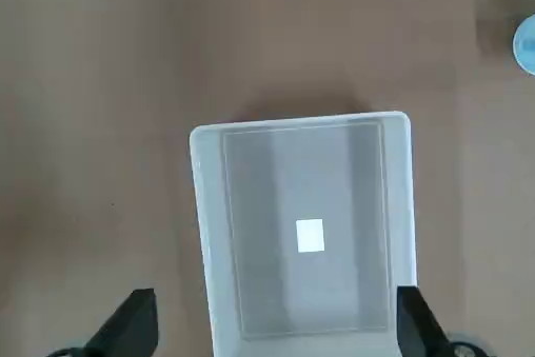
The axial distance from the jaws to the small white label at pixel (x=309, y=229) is 38 cm.
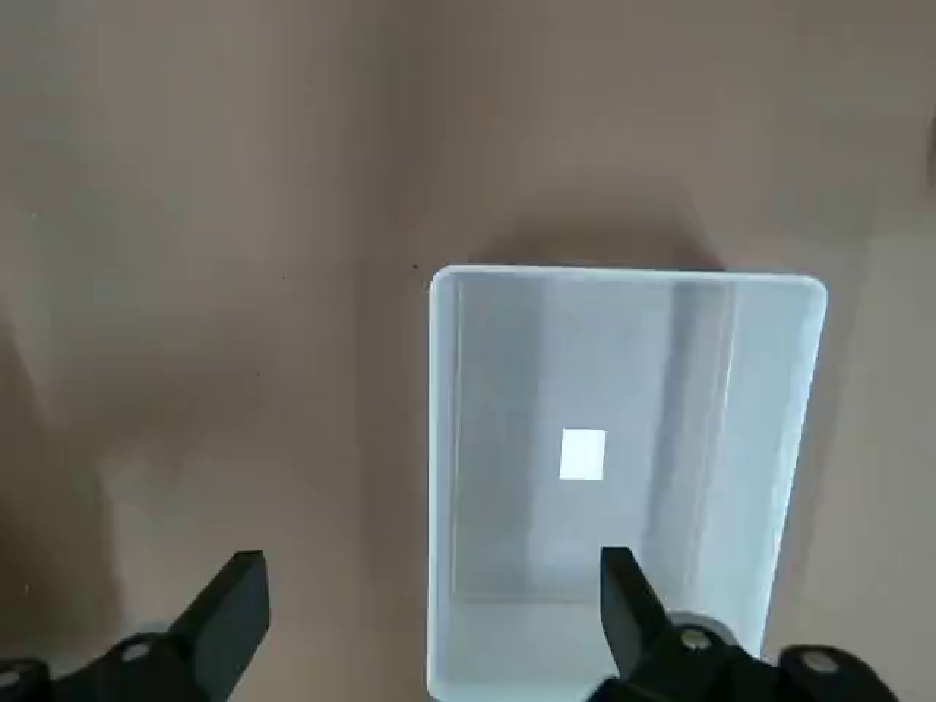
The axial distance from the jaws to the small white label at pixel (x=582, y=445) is 31 cm.
